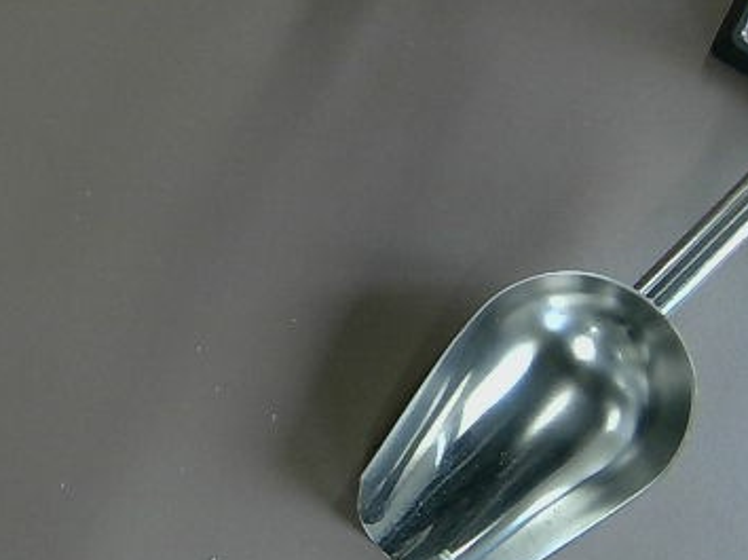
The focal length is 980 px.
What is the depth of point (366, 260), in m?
0.435
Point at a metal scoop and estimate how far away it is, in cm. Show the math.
Location: (550, 413)
Edge pixels: (528, 279), (683, 435)
Span in pixels = sqrt((683 - 528)^2 + (435 - 279)^2) = 220 px
Physical span ≈ 8.6 cm
Distance = focal length * physical span / span in pixels = 980 * 8.6 / 220 = 38.3 cm
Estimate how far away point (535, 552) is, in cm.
39.3
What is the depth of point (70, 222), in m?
0.427
